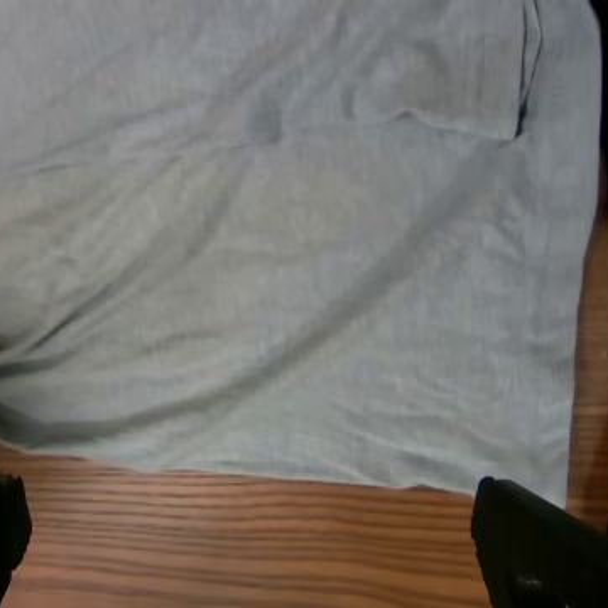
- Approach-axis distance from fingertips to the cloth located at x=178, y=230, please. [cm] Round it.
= 20
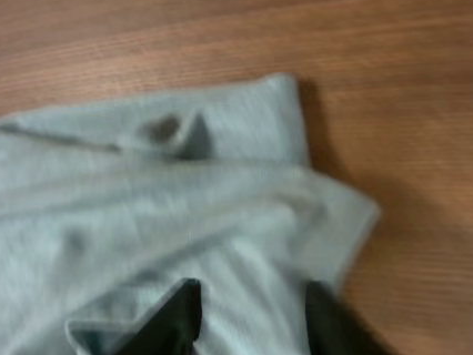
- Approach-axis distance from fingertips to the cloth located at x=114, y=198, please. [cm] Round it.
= 9
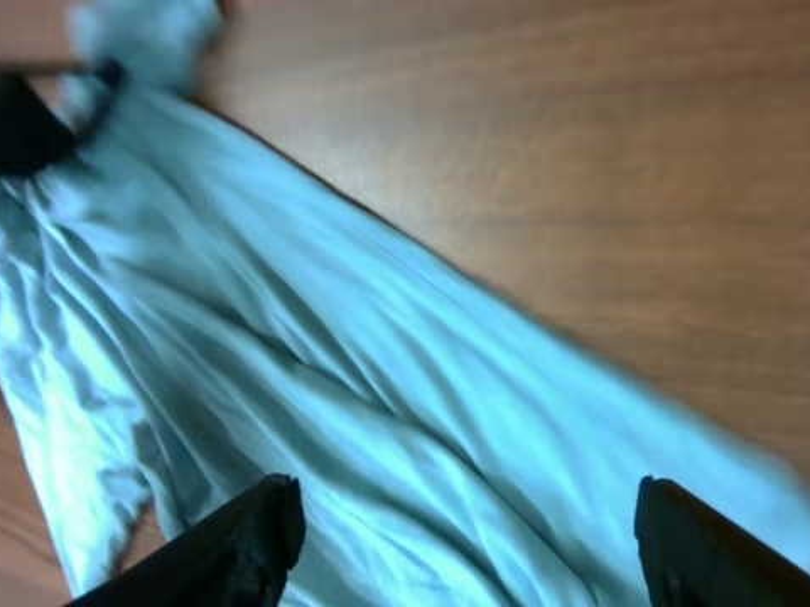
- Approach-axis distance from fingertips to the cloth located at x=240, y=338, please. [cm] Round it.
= 25
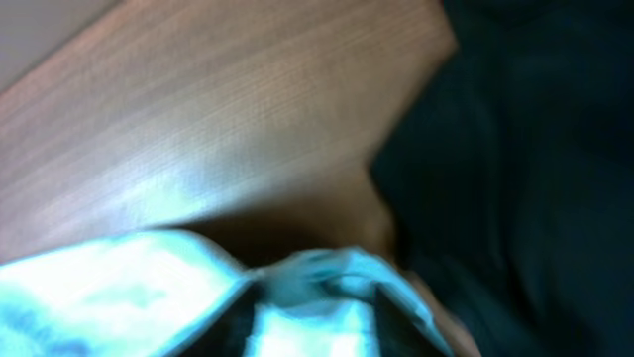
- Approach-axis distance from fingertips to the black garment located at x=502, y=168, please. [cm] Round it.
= 15
